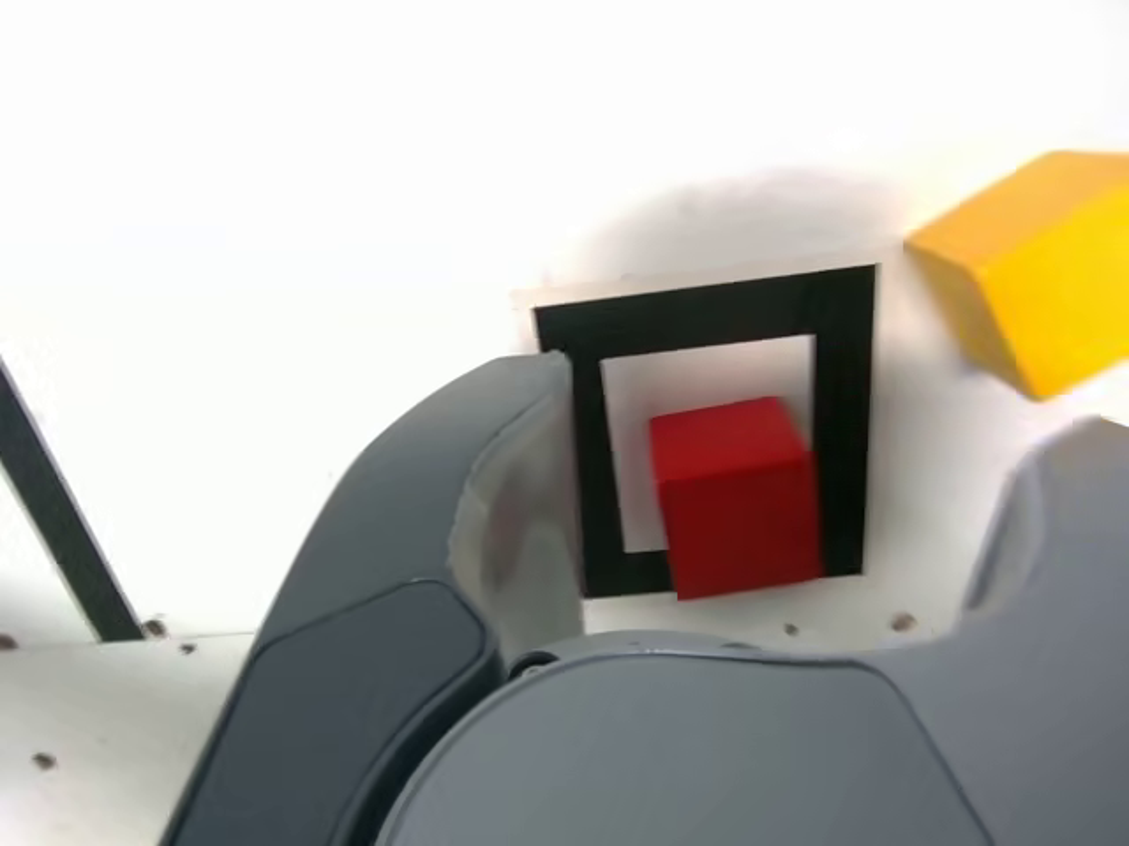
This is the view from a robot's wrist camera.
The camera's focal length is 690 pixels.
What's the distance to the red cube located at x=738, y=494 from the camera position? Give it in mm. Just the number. 177
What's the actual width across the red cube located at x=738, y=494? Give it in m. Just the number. 0.040
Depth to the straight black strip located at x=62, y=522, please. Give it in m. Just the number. 0.241
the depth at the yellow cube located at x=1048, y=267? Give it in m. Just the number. 0.148
